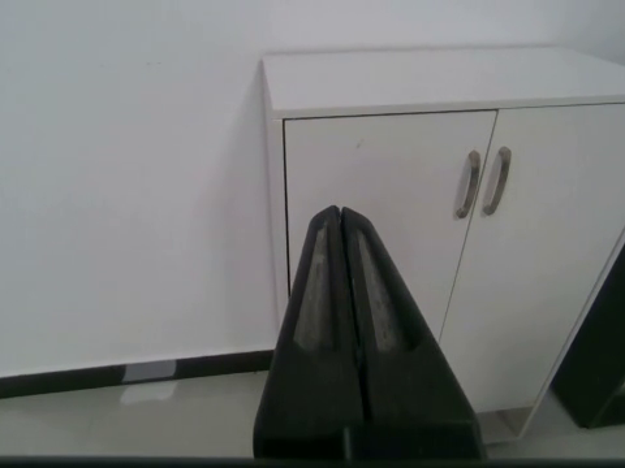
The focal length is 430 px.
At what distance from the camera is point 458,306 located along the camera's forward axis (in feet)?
2.018

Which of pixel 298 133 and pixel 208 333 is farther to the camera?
pixel 208 333

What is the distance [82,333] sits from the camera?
2.779 feet

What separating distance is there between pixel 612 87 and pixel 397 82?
0.240m

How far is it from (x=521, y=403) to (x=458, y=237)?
0.456 meters

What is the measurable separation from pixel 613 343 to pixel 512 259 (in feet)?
1.277

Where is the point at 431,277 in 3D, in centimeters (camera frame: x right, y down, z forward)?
(16.0, 5.9, 57.3)

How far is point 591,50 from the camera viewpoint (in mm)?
674

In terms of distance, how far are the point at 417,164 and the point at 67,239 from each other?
598 mm

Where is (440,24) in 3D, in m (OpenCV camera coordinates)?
(0.184, -0.303, 0.615)

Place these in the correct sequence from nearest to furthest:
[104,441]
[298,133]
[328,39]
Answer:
[298,133]
[328,39]
[104,441]

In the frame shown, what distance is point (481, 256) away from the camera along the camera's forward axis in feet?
1.858

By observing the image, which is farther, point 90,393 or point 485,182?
point 90,393

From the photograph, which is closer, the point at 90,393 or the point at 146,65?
the point at 146,65

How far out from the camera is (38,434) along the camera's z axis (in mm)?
840

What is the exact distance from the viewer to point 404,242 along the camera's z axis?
0.531m

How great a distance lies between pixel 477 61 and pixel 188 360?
31.19 inches

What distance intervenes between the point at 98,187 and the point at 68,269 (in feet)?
0.606

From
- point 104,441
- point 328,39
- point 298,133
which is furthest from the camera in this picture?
point 104,441

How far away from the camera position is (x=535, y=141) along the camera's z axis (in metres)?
0.478

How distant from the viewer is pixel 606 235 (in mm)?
580

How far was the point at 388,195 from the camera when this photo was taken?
1.604 feet

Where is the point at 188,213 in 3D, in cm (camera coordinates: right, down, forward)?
(-21.3, -3.5, 72.9)
